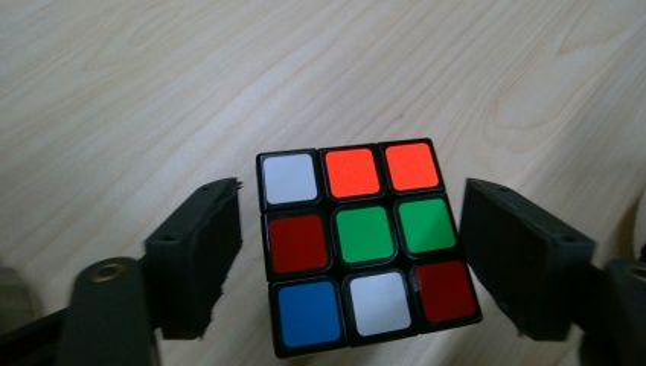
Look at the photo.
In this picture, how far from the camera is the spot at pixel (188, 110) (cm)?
16.5 centimeters
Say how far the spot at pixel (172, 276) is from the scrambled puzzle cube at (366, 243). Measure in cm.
5.0 centimeters
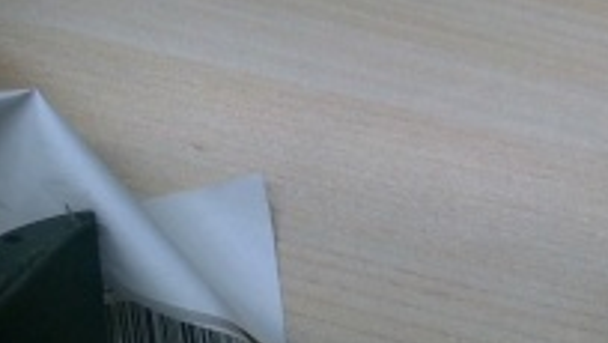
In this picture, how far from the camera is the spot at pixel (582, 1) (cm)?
13.4 centimeters
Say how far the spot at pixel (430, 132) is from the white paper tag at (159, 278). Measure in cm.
5.8 centimeters
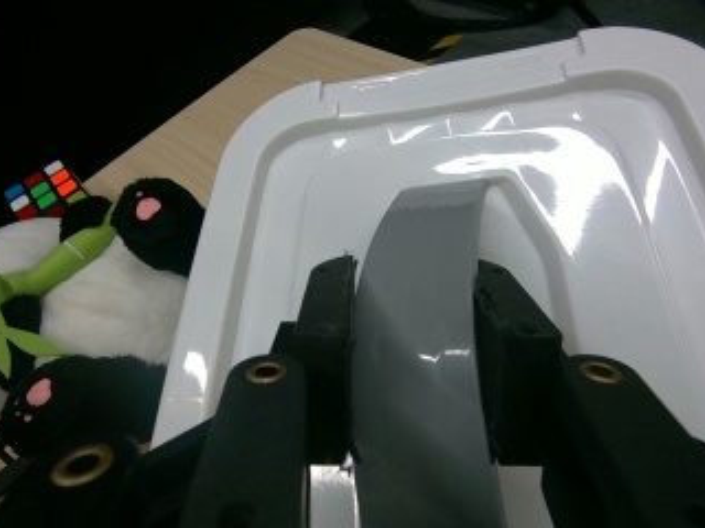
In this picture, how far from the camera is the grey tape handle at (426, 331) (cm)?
8.4 centimeters
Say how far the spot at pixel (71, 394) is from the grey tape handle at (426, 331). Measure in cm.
19.9 centimeters
